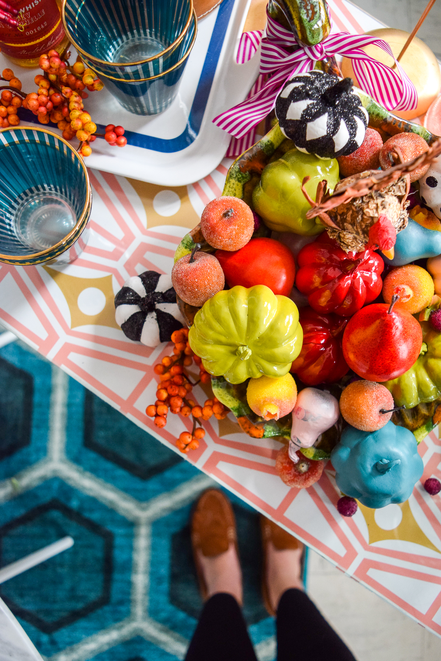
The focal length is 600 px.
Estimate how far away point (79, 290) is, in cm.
64.2
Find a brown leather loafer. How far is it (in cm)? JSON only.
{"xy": [212, 529], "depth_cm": 96.1}
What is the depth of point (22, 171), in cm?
59.6
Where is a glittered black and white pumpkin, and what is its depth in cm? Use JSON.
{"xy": [321, 114], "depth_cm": 46.2}
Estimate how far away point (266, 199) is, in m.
0.51
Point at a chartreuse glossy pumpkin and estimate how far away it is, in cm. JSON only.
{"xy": [246, 333], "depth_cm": 48.5}
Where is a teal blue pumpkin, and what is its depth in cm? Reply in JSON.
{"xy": [377, 464], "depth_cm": 50.2}
